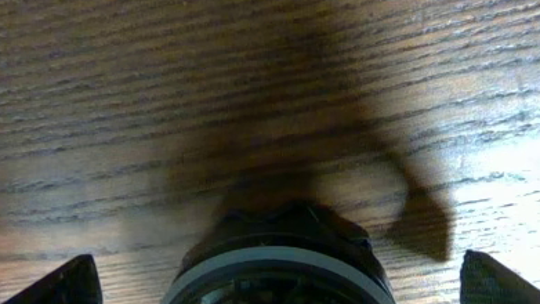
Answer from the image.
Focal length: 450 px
How far away does the point at <279, 299> sit from the point where this was shot (metres)? Number only.
0.080

Under 0.051 m from the camera, pixel <105, 145>?
no

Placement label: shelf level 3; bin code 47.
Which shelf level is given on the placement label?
Level 3

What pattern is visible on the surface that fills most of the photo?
Streaky wood grain

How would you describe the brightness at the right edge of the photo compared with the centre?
Brighter, with a glare

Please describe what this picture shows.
The picture shows a close view of a brown wooden surface with shadows and glare, with a dark rounded object bearing a grey curved band at the bottom centre and black tips at the two lower corners.

